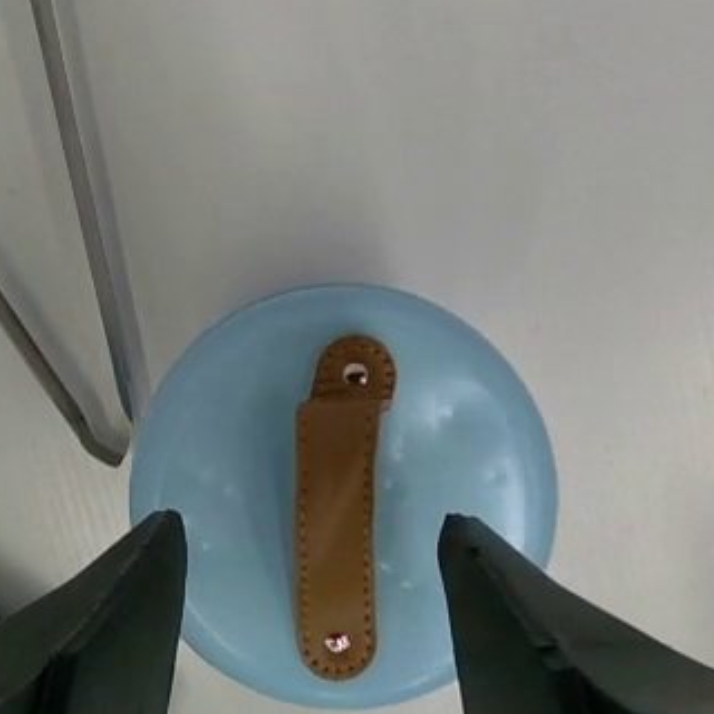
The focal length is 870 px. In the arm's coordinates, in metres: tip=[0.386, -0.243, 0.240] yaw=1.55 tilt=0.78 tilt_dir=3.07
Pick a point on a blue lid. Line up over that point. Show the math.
Blue lid: pixel (465, 449)
Where the gripper would land: (310, 492)
Gap right in the picture ≈ 0.038 m
Gap up in the picture ≈ 0.009 m
Picture right, in the arm's axes = (cos(yaw), sin(yaw)) = (cos(1.55), sin(1.55)) = (0.021, 1.000)
Picture up, in the arm's axes = (-sin(yaw), cos(yaw)) = (-1.000, 0.021)
Move = gap right × picture right + gap up × picture up = 0.038 × (0.021, 1.000) + 0.009 × (-1.000, 0.021) = (-0.008, 0.038) m
New position = tip + move = (0.386, -0.243) + (-0.008, 0.038) = (0.378, -0.205) m
Length of the move = √((-0.008)² + 0.038²) = 0.039 m
Already lined up (within 0.02 m)? 0.039 ≥ 0.02, so no
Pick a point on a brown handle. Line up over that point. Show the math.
Brown handle: pixel (355, 378)
Where the gripper would land: (310, 492)
Gap right in the picture ≈ 0.010 m
Gap up in the picture ≈ 0.026 m
Picture right, in the arm's axes = (cos(yaw), sin(yaw)) = (cos(1.55), sin(1.55)) = (0.021, 1.000)
Picture up, in the arm's axes = (-sin(yaw), cos(yaw)) = (-1.000, 0.021)
Move = gap right × picture right + gap up × picture up = 0.010 × (0.021, 1.000) + 0.026 × (-1.000, 0.021) = (-0.026, 0.011) m
New position = tip + move = (0.386, -0.243) + (-0.026, 0.011) = (0.360, -0.232) m
Length of the move = √((-0.026)² + 0.011²) = 0.028 m
Already lined up (within 0.02 m)? 0.028 ≥ 0.02, so no
